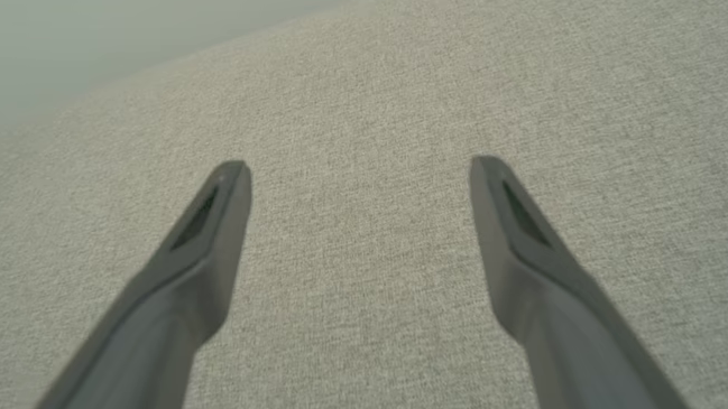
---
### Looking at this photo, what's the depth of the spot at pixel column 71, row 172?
37.7 centimetres

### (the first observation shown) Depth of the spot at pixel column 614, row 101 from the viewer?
25.6 centimetres

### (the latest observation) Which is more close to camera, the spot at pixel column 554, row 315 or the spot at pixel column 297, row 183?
The spot at pixel column 554, row 315

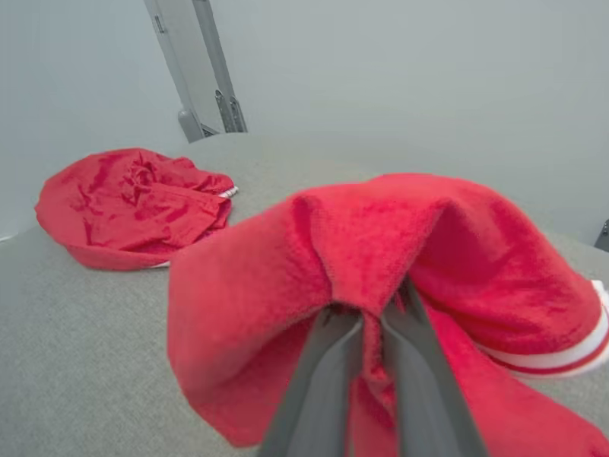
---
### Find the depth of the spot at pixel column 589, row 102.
48.1 centimetres

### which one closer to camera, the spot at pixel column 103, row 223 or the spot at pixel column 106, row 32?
The spot at pixel column 103, row 223

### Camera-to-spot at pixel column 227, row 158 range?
56.7 centimetres

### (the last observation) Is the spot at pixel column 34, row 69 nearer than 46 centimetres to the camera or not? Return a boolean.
False

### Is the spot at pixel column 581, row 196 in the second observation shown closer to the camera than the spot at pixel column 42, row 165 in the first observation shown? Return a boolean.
False

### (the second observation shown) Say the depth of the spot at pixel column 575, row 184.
55.5 centimetres

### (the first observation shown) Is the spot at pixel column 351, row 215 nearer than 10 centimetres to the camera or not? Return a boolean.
False

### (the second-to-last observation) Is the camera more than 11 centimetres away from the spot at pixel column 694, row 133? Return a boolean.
True

